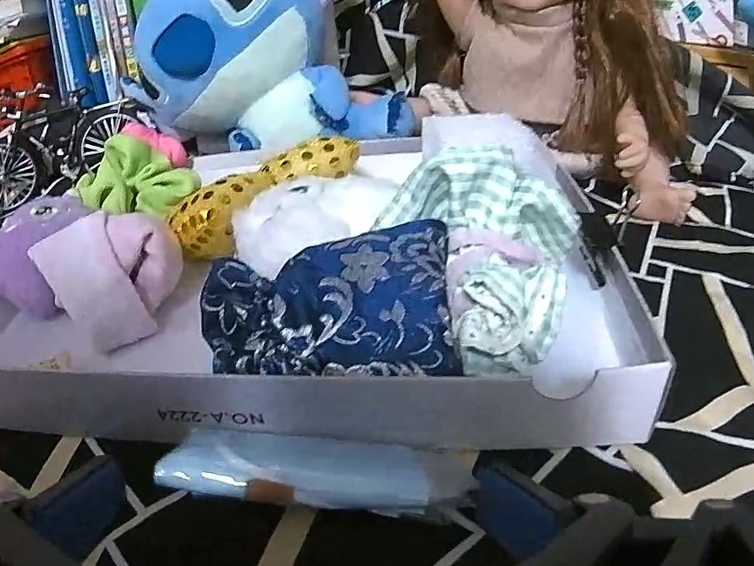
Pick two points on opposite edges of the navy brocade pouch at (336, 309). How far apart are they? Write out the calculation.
True size ≈ 8.6 cm
Endpoints: (201, 325), (446, 297)
Size in the image = √((446 − 201)² + (325 − 297)²) = 247 px
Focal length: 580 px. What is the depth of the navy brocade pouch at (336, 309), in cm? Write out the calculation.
Distance from the camera = focal length × true size ÷ size in the image = 580 × 8.6 ÷ 247 = 20.2 cm
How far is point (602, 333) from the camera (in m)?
0.203
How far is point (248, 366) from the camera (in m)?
0.189
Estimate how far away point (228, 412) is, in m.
0.182
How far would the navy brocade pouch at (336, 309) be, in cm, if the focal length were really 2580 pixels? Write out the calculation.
Distance from the camera = focal length × true size ÷ size in the image = 2580 × 8.6 ÷ 247 = 89.8 cm
